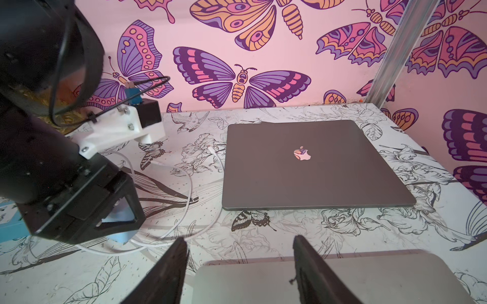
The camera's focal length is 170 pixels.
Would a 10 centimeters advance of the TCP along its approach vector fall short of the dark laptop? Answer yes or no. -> yes
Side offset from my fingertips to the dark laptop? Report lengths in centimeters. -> 14.2 centimeters to the right
